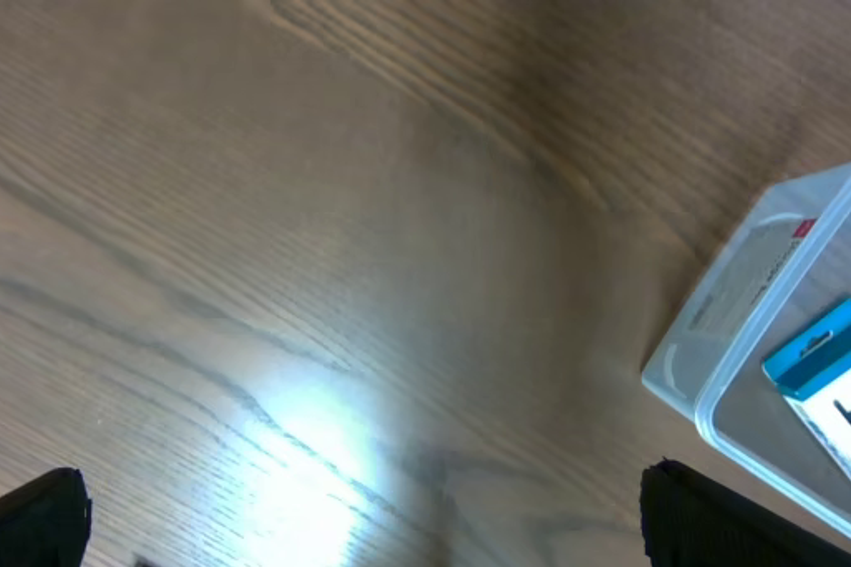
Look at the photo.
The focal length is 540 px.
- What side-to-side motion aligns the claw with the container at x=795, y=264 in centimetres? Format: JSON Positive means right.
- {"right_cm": 20.9}
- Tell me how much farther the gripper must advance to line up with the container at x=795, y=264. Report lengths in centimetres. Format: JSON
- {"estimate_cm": 17.8}
